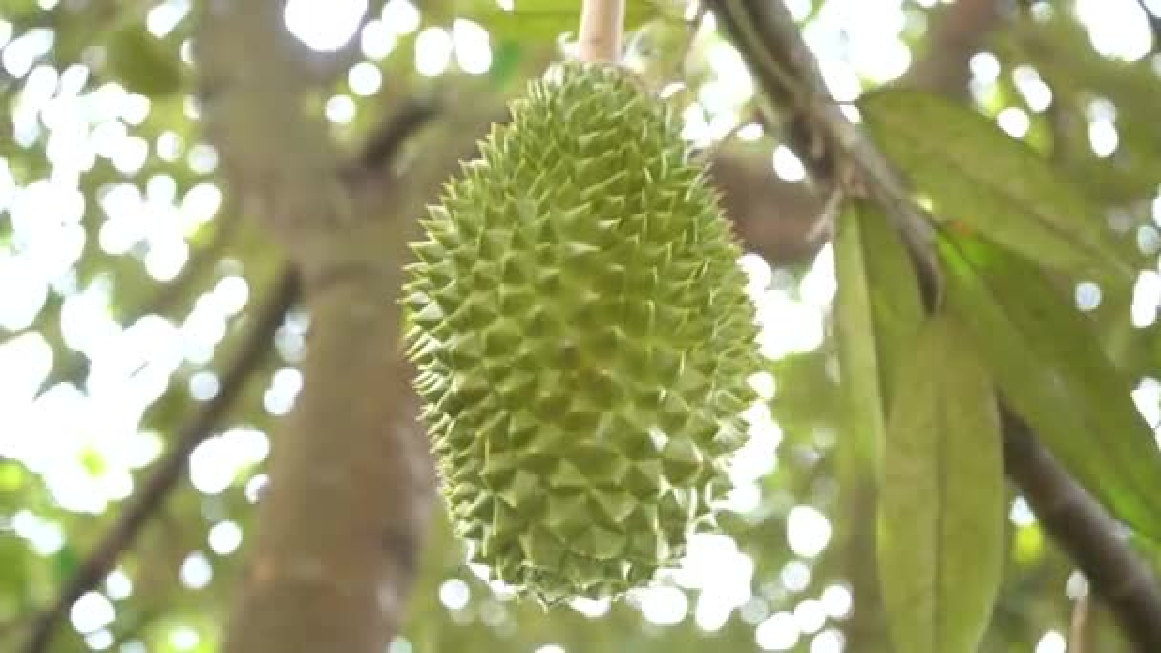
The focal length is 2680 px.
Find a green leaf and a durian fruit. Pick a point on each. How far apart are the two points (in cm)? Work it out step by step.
Green leaf: pixel (871, 321), depth ≈ 124.6 cm
Durian fruit: pixel (581, 338), depth ≈ 110.5 cm
Offset in the image plane ≈ 13.5 cm
Depth offset = 124.6 - 110.5 = 14.1 cm
Distance = √(offset in the image plane² + depth offset²) = √(13.5² + 14.1²) = 19.5 cm
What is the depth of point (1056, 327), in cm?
120.7
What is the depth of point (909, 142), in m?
1.232
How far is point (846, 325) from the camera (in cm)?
124.6
